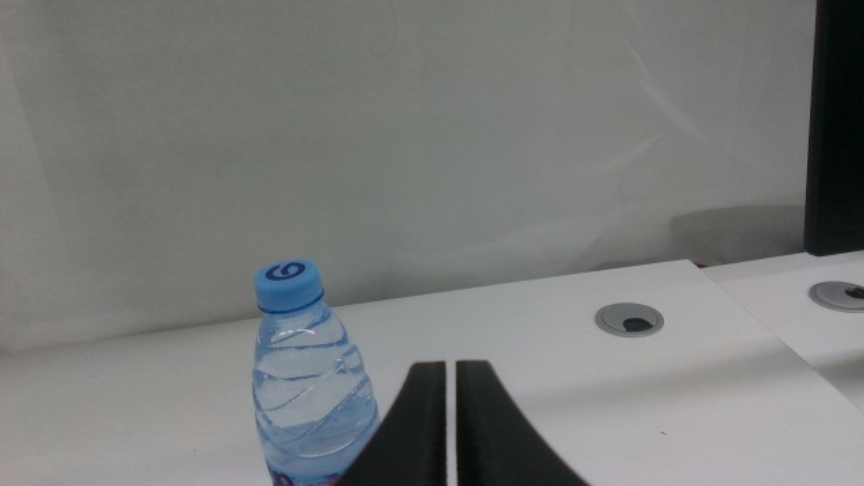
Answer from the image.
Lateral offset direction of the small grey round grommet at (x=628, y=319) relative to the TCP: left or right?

Pretty sure it's right.

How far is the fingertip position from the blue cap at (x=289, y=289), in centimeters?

roughly 16.9 centimeters

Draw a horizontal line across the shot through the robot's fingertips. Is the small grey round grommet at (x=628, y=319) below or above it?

The small grey round grommet at (x=628, y=319) appears above the robot's fingertips in the shot.

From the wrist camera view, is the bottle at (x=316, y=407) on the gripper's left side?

yes

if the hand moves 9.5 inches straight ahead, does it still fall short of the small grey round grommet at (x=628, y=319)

yes

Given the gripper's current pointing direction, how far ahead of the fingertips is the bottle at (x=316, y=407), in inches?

Estimated 5.6 inches.

